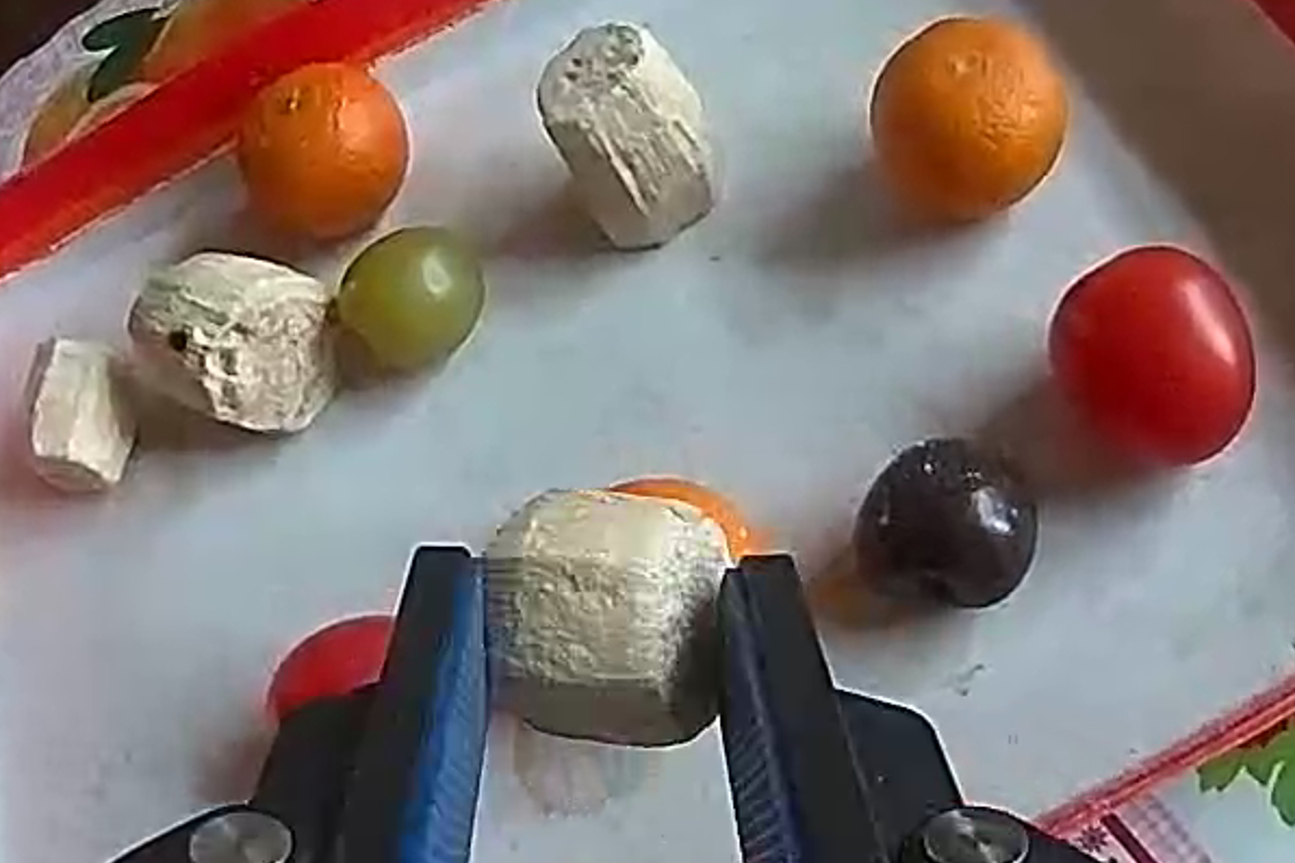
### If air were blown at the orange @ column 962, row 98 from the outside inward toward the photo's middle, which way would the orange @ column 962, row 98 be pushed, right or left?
Left

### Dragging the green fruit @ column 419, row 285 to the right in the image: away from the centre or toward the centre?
Toward the centre

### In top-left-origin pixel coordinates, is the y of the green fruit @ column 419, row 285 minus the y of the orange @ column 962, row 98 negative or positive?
Positive

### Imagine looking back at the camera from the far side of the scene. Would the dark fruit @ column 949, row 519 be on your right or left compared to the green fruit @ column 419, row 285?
Left

